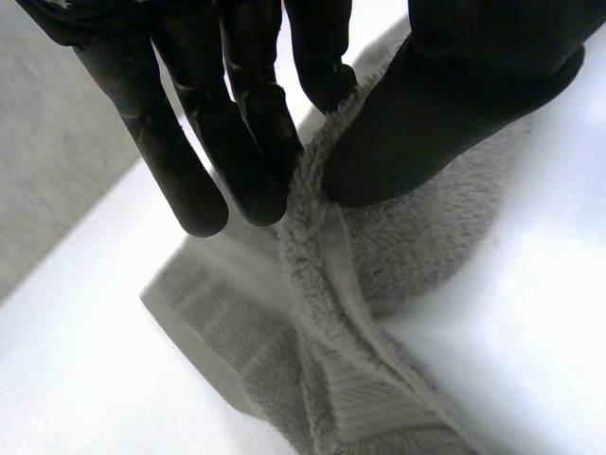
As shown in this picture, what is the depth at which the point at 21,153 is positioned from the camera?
55.8cm

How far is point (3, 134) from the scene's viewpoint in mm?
537

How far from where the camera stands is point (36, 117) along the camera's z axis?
55.4cm

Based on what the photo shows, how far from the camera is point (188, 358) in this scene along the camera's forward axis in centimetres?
31.6

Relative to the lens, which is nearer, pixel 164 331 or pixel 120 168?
pixel 164 331

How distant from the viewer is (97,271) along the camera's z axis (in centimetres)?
50.3

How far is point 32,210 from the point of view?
1.940 ft

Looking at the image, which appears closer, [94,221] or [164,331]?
[164,331]

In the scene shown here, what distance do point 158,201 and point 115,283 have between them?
13.0 cm

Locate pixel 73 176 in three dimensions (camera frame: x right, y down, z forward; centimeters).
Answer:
(-38.2, -8.9, 61.0)

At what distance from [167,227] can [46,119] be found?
0.29 meters

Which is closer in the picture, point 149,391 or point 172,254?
point 149,391

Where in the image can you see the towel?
(369, 283)

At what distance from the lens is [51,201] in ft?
1.98

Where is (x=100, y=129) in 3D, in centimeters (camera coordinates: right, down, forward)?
(-33.6, -16.8, 61.1)

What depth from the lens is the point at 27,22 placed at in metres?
0.51

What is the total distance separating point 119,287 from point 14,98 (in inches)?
13.19

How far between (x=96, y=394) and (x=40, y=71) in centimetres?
46.9
